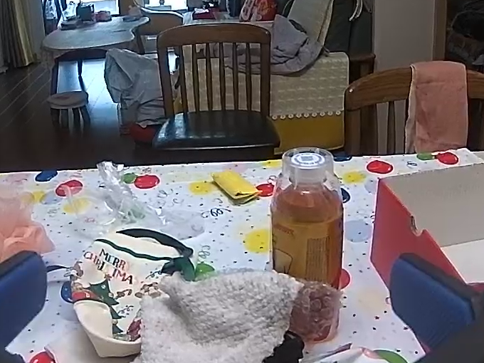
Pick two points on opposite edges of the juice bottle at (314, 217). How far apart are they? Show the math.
Physical span ≈ 6.0 cm
Endpoints: (271, 217), (343, 217)
Apparent span = 343 - 271 = 72 px
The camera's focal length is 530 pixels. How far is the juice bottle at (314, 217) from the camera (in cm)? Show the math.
Distance from the camera = focal length × physical span / apparent span = 530 × 6.0 / 72 = 44.2 cm
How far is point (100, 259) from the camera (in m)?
0.550
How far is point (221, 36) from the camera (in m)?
2.022
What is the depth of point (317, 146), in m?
2.231
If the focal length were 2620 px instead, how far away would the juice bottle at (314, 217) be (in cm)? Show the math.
Distance from the camera = focal length × physical span / apparent span = 2620 × 6.0 / 72 = 218.3 cm
